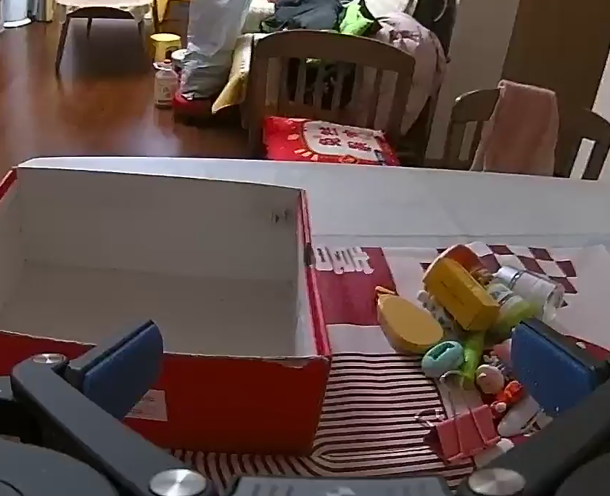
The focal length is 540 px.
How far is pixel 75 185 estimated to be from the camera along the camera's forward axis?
467 millimetres

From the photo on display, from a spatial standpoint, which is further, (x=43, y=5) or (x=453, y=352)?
(x=43, y=5)

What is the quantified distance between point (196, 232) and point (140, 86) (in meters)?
2.864

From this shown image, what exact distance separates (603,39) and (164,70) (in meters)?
2.304

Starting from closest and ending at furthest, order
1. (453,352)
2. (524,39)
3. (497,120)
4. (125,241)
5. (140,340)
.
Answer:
(140,340) → (453,352) → (125,241) → (497,120) → (524,39)

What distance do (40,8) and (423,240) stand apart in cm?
472.2

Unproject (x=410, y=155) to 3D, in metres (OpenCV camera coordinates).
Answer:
(0.461, -0.400, 2.322)

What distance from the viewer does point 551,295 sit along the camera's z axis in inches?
19.33

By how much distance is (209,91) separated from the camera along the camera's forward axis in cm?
259.1

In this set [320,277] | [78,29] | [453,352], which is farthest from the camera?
[78,29]

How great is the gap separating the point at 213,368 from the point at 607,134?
1215 mm

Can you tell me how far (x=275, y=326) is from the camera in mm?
483

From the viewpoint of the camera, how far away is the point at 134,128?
2.556 m

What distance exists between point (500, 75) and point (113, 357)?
2.509 m

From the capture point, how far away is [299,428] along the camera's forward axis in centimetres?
35.4

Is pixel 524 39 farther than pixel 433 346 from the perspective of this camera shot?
Yes

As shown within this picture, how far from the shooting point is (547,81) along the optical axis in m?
2.363

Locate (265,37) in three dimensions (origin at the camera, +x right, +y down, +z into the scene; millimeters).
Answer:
(-110, -551, 1357)

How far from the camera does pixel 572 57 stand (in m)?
2.302

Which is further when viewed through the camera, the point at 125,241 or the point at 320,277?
the point at 320,277

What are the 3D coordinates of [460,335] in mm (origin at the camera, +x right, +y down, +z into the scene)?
(146, 84, 495)

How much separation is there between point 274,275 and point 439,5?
1.949 m

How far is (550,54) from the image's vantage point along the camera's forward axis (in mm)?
2270
